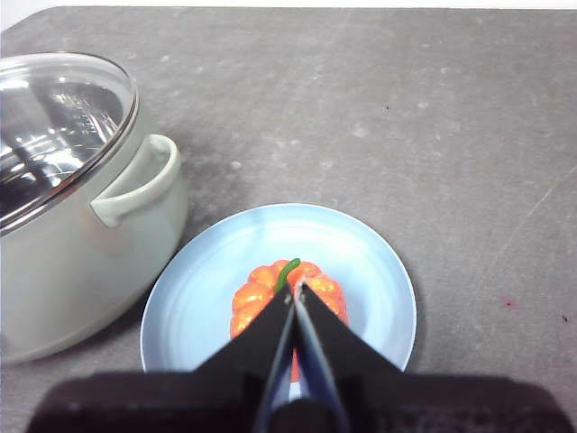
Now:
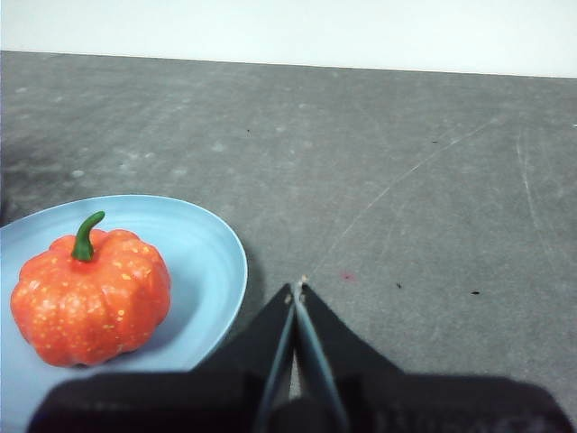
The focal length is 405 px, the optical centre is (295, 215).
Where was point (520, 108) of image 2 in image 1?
out of view
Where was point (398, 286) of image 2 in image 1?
[564, 319]
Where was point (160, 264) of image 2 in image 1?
[341, 298]
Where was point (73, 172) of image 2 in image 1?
[232, 164]
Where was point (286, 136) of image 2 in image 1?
[429, 115]
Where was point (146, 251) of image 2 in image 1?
[331, 288]
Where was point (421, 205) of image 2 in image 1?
out of view
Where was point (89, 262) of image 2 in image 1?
hidden
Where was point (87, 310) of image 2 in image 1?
hidden
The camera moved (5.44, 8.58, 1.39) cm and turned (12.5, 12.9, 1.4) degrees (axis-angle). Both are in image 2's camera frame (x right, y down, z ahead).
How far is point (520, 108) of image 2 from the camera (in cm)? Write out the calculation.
In image 1: out of view, so can't triangulate
Estimated depth ~ 57.0 cm
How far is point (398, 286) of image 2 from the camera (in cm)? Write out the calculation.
In image 1: (564, 319)
Lens distortion: small
Without the rotation = (564, 319) rotated by (-12.5, -12.9, -1.4) degrees = (466, 396)
Disparity in y = 396 - 286 = 110 px
Pixels from centre = 396 - 215 = 181 px
Depth = (focal length * move down - pixels from centre * move ahead) / disparity = (405 * 8.58 - 181 * 1.39) / 110 = (3474.9 - 251.59) / 110 = 3223.31 / 110 = 29.3 cm
